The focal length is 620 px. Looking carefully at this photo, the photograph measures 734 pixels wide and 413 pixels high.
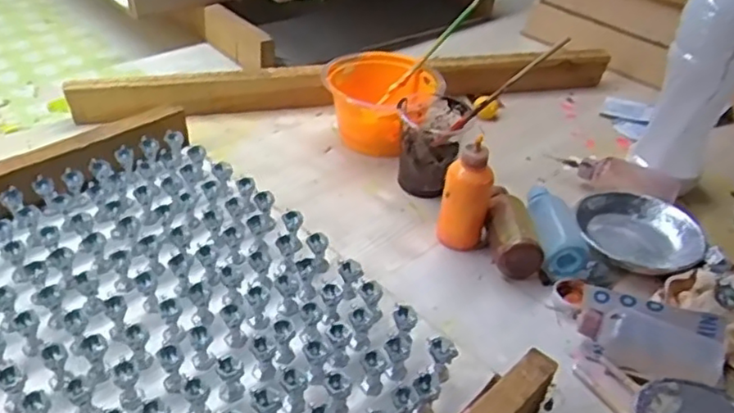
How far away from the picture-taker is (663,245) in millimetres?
523

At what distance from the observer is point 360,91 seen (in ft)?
2.084

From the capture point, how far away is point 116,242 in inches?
17.38

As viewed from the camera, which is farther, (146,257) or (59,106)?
(59,106)

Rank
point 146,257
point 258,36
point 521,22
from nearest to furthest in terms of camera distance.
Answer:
point 146,257 → point 258,36 → point 521,22

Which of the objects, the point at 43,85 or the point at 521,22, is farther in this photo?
the point at 521,22

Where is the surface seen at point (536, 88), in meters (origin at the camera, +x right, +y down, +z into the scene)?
(0.211, -0.147, 0.772)

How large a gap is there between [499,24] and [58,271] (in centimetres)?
76.3

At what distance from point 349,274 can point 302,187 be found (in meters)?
0.163

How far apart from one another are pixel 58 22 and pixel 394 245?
58.6 centimetres

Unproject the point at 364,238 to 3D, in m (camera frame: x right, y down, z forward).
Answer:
(-0.002, 0.027, 0.516)

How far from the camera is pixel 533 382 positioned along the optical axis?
0.355 meters

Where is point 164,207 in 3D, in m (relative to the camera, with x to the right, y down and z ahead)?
(-0.154, 0.001, 0.473)

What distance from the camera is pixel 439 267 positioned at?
49.1 centimetres

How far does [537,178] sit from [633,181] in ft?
0.281

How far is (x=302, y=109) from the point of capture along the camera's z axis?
67.5 centimetres

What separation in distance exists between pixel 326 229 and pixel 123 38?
45.0cm

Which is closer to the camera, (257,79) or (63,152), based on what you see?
(63,152)

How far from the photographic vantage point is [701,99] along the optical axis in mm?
558

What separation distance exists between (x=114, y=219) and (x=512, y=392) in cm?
30.4

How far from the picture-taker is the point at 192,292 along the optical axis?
1.358 ft

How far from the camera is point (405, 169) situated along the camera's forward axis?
55.4 cm

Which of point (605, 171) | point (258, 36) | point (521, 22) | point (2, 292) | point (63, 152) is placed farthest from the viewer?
point (521, 22)
